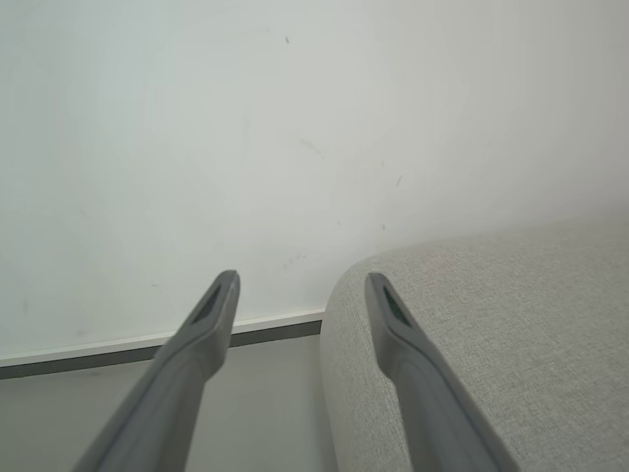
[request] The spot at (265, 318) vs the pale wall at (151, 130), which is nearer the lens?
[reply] The pale wall at (151, 130).
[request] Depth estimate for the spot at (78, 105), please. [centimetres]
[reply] ~49.8 centimetres.
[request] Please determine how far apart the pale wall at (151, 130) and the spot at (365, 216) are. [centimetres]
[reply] ~40.6 centimetres.
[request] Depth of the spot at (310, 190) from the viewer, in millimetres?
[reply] ~602 millimetres.
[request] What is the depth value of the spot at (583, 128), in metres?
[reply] ~0.609 metres.
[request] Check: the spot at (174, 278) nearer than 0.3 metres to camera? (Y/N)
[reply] N.
